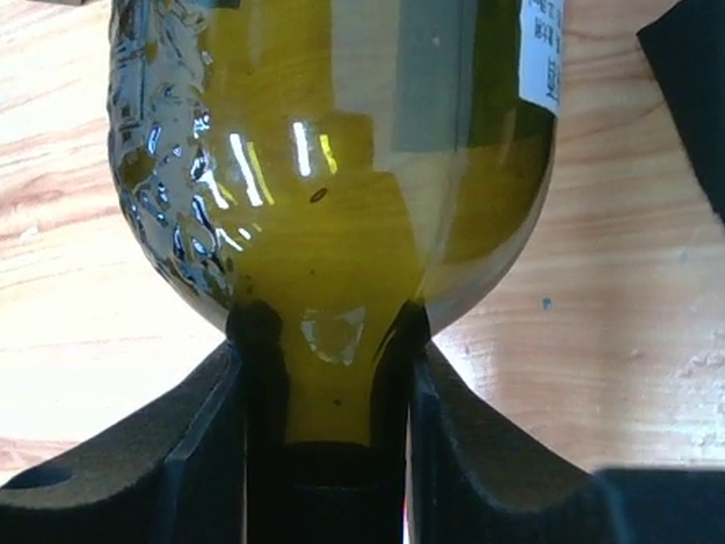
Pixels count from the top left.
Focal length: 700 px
By my estimate, the bottle at (327, 118) is 3.7 inches from the camera.
The picture puts point (456, 142) at a depth of 3.8 inches.
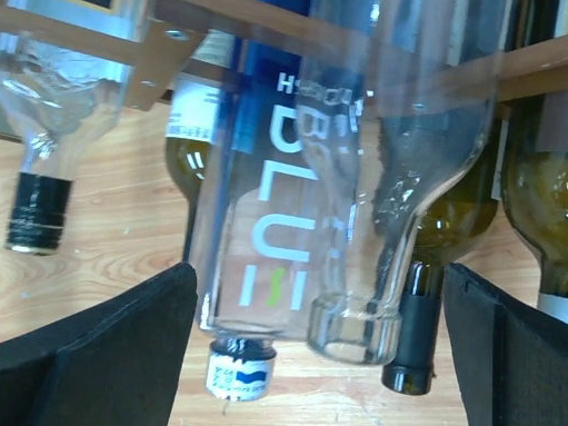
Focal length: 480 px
By my estimate, the blue-labelled bottle at (260, 205) is 8.7 inches from the camera.
The picture puts point (209, 121) at a depth of 11.9 inches.
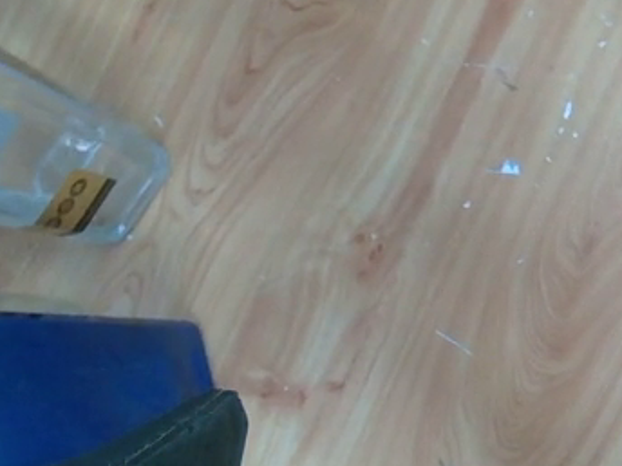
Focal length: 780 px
By my estimate, point (597, 316) is 14.7 inches from the camera.
The picture puts point (65, 98) at a depth of 14.5 inches.
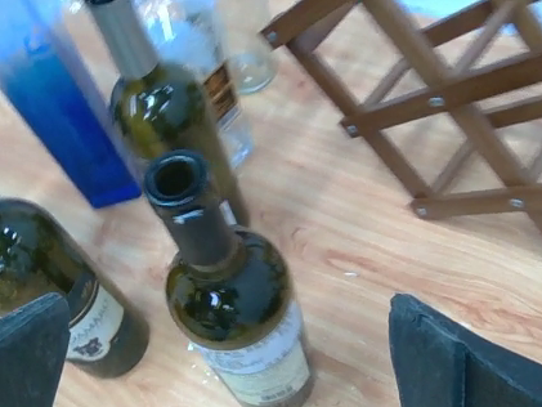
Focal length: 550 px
By my estimate, the tabletop at (379, 253) is 20.5 inches from the camera.
The picture puts point (446, 39) at a depth of 20.5 inches.
